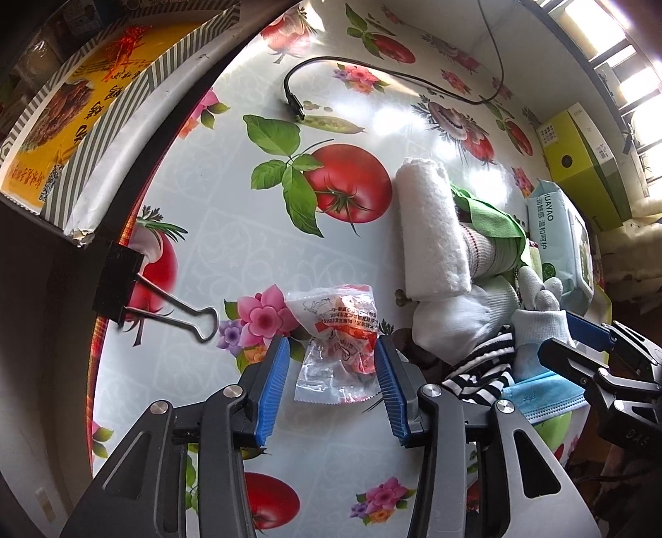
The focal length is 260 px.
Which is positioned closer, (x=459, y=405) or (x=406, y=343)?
(x=459, y=405)

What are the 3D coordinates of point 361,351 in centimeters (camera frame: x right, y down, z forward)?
(1.8, 4.1, 13.6)

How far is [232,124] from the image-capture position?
0.158 meters

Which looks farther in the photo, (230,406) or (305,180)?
(305,180)

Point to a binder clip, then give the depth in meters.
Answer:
(124, 290), 0.127 meters

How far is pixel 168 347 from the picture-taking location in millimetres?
131

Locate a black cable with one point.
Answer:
(294, 99)

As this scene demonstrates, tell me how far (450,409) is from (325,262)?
4.66 inches

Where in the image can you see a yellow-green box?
(579, 166)

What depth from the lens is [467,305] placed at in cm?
15.3

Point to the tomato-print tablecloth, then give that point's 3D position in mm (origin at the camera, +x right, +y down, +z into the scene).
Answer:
(232,199), at (-64, -52, 153)

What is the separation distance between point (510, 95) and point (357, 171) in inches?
17.96

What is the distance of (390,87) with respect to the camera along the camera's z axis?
0.684 ft

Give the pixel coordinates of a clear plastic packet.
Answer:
(337,352)

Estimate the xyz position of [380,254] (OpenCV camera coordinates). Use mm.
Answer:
(36, -16, 175)

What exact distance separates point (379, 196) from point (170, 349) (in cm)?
17.9

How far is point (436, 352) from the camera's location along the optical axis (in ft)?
0.506

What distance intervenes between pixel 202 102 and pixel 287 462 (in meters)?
0.266

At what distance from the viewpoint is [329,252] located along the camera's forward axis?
6.53 inches

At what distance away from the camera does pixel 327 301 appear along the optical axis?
142 mm

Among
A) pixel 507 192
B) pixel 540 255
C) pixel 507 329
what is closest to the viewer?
pixel 507 329

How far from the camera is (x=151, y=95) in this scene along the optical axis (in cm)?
14.8

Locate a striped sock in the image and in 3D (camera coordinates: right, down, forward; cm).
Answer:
(480,368), at (10.3, 6.2, 14.4)
